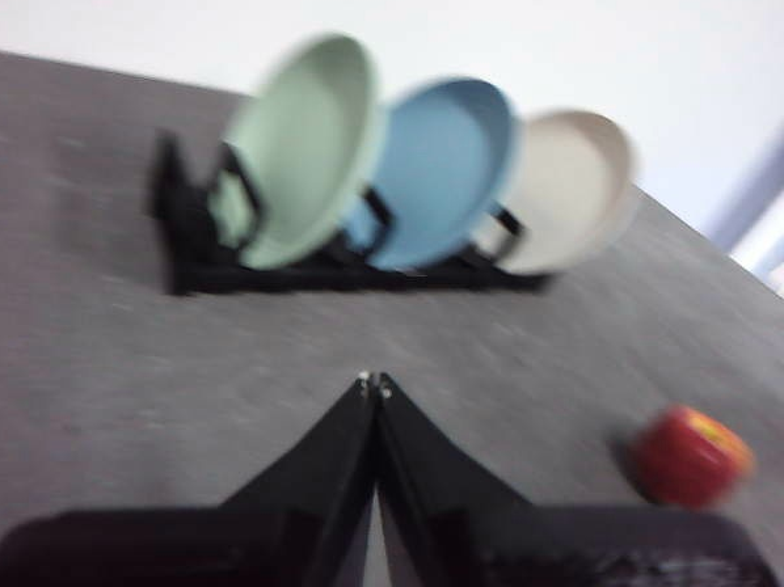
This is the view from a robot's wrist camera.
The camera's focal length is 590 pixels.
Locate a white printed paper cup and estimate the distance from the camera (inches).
no white printed paper cup visible
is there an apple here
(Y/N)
Y
